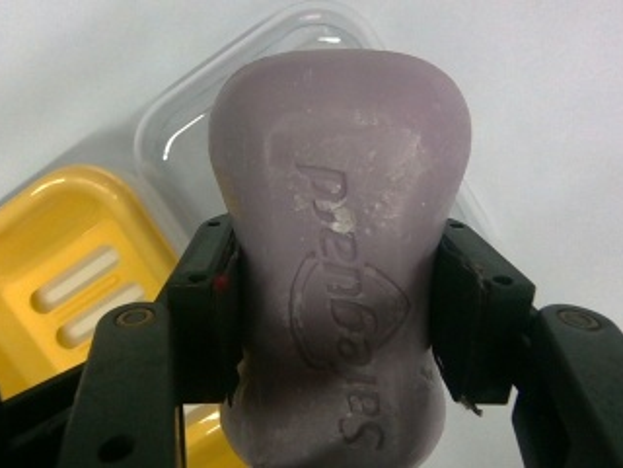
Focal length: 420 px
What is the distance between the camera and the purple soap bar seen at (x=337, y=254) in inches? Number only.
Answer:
2.8
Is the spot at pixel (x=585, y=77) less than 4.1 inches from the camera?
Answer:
Nope
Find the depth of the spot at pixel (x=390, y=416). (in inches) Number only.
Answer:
2.9
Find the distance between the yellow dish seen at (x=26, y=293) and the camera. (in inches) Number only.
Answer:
6.4
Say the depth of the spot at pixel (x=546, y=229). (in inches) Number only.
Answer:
6.7
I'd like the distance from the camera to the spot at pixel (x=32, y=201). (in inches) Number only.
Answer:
5.2
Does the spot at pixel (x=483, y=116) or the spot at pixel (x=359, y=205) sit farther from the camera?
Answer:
spot at pixel (x=483, y=116)
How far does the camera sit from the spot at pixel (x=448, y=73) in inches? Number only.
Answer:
6.3
